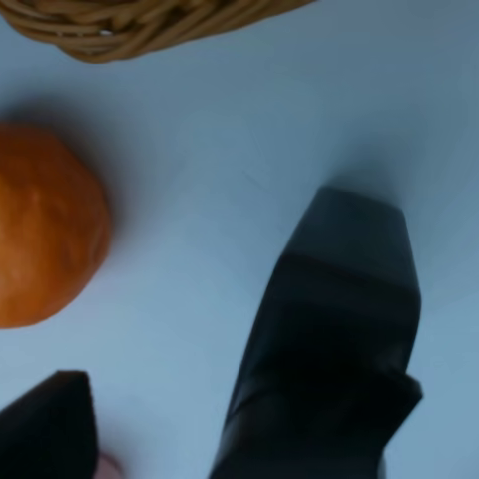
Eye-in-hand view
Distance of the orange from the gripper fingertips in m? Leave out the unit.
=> 0.116
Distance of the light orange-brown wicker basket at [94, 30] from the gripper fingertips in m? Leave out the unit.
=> 0.126
